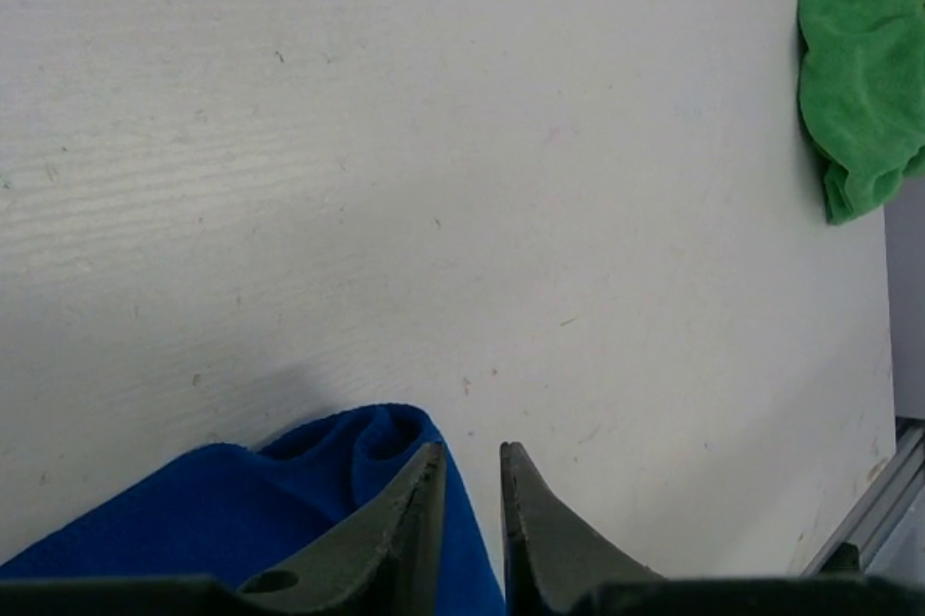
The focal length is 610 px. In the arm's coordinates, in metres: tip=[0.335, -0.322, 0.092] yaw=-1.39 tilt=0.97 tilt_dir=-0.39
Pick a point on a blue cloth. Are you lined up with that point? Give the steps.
Blue cloth: at (226, 511)
Spot straight below the gripper: (359, 412)
Error right in the image ≈ -0.041 m
Error up in the image ≈ -0.027 m
Image right, in the arm's axes = (cos(yaw), sin(yaw)) = (cos(-1.39), sin(-1.39)) = (0.180, -0.984)
Image up, in the arm's axes = (-sin(yaw), cos(yaw)) = (0.984, 0.180)
Move = error right × image right + error up × image up = -0.041 × (0.180, -0.984) + (-0.027) × (0.984, 0.180) = (-0.034, 0.035) m
New position = tip + move = (0.335, -0.322) + (-0.034, 0.035) = (0.301, -0.287) m
Distance to move = √((-0.034)² + 0.035²) = 0.049 m
Lined up (within 0.02 m)? 0.049 ≥ 0.02, so no
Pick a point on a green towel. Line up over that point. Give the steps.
Green towel: at (876, 91)
Spot straight below the gripper: (359, 412)
Error right in the image ≈ 0.371 m
Error up in the image ≈ 0.180 m
Image right, in the arm's axes = (cos(yaw), sin(yaw)) = (cos(-1.39), sin(-1.39)) = (0.180, -0.984)
Image up, in the arm's axes = (-sin(yaw), cos(yaw)) = (0.984, 0.180)
Move = error right × image right + error up × image up = 0.371 × (0.180, -0.984) + 0.180 × (0.984, 0.180) = (0.244, -0.333) m
New position = tip + move = (0.335, -0.322) + (0.244, -0.333) = (0.579, -0.655) m
Distance to move = √(0.244² + (-0.333)²) = 0.413 m
Lined up before moving (within 0.02 m)? 0.413 ≥ 0.02, so no
